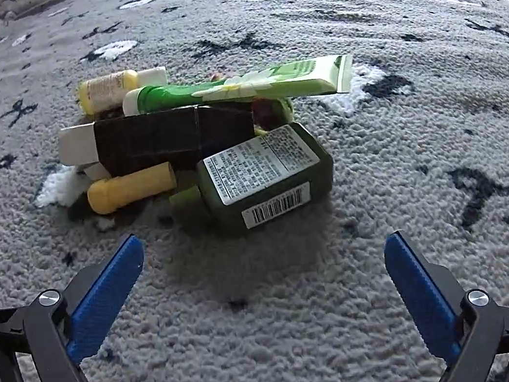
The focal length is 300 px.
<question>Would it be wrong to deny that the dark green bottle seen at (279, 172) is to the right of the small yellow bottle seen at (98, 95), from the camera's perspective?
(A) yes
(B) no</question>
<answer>(A)</answer>
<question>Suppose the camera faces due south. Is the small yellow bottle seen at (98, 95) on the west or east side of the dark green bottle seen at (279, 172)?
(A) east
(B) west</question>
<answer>(A)</answer>
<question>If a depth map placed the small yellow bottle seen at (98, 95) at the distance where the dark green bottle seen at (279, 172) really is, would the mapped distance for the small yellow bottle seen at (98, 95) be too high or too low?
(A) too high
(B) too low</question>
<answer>(B)</answer>
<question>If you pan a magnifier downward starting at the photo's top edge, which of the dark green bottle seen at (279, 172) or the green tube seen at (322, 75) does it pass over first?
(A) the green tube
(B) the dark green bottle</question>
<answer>(A)</answer>
